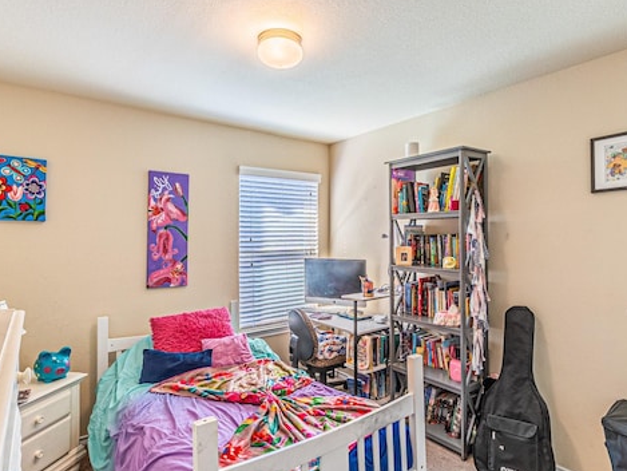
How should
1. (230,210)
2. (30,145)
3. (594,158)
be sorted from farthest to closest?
1. (230,210)
2. (30,145)
3. (594,158)

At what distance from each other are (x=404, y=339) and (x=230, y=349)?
1.37 meters

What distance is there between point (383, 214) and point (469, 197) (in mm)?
1106

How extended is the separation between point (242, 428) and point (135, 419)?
628 mm

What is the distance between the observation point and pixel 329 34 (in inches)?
77.2

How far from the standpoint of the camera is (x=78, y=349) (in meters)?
2.76

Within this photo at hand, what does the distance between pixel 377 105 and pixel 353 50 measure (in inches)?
35.3

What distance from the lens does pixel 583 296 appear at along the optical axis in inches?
88.0

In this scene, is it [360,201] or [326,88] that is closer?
[326,88]

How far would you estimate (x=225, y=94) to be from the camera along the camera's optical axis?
276 cm

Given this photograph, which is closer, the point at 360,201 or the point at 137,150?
the point at 137,150

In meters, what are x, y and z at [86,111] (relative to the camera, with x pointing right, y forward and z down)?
(-1.63, 2.86, -0.88)

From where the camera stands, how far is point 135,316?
3.01m

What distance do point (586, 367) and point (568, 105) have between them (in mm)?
1573

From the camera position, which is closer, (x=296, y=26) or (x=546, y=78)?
(x=296, y=26)

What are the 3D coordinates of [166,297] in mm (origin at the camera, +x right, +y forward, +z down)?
(-1190, 3158, 510)

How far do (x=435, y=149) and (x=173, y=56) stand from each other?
6.60 ft

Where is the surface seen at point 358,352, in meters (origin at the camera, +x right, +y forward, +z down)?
(0.38, 3.12, 0.96)

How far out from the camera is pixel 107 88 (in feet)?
8.83

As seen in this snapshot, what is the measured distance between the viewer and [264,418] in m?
1.89

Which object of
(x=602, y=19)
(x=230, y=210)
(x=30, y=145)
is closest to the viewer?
(x=602, y=19)

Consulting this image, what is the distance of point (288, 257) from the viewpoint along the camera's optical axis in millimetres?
3894

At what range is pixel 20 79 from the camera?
100 inches
